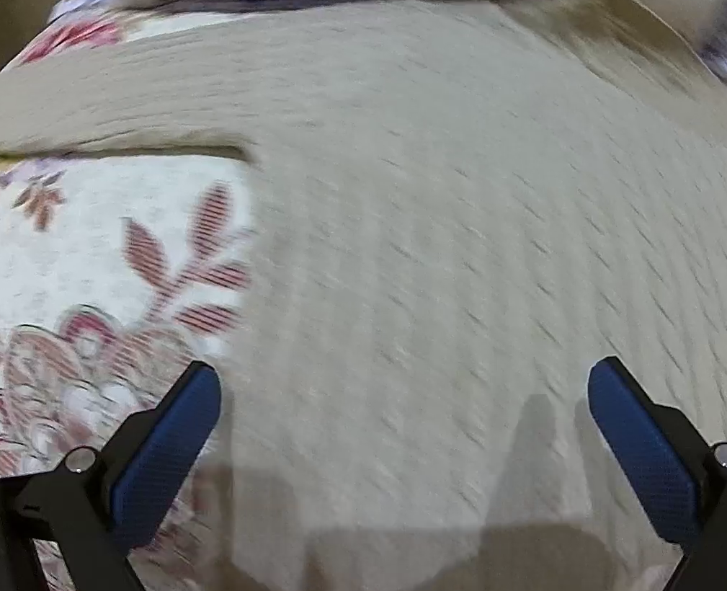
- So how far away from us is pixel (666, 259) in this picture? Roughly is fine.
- It's roughly 19 cm from the lens.
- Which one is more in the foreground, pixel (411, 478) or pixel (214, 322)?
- Pixel (411, 478) is closer to the camera.
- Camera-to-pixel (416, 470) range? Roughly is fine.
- Estimated at 14 cm.
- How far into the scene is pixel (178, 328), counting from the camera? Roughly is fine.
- I'd estimate 16 cm.
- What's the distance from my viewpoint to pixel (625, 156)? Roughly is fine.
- 22 cm.
